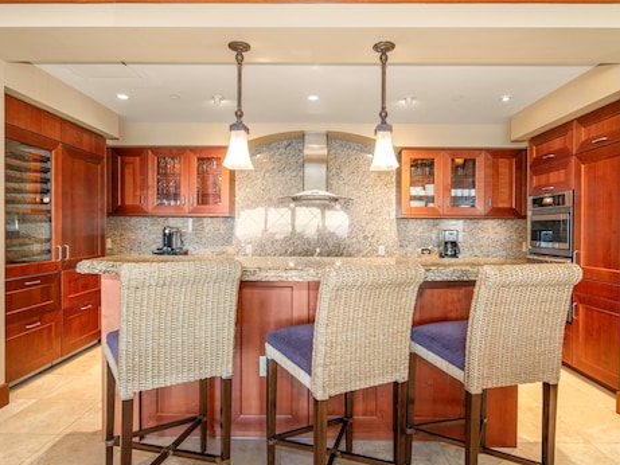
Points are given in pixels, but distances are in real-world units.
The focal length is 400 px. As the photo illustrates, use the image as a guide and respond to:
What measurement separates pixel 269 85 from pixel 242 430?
2655 millimetres

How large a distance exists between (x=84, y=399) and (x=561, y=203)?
415 centimetres

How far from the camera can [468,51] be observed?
94.3 inches

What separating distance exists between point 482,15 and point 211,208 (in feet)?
10.6

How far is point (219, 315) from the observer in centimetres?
165

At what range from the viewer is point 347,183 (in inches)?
188

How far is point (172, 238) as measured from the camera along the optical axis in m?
4.64

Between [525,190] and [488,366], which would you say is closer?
[488,366]

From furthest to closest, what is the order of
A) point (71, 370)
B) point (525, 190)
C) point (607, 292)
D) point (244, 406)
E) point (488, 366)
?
point (525, 190) → point (71, 370) → point (607, 292) → point (244, 406) → point (488, 366)

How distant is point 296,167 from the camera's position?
4804 millimetres

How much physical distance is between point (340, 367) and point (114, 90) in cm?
332

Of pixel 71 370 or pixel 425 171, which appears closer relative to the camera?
pixel 71 370

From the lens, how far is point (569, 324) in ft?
11.0

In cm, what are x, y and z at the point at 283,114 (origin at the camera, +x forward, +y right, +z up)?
(420, -28, 123)

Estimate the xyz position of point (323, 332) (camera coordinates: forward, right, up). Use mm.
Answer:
(1454, 51, -374)

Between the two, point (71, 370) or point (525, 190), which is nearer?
point (71, 370)

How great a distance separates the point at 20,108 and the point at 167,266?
2527 mm

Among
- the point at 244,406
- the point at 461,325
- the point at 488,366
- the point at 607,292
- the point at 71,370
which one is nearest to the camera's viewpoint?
the point at 488,366

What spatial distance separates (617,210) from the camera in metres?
2.84

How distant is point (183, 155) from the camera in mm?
4539

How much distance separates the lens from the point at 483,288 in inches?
58.6

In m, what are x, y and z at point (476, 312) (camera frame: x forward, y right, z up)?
(1.51, 0.65, -0.31)

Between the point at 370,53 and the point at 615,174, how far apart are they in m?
2.05
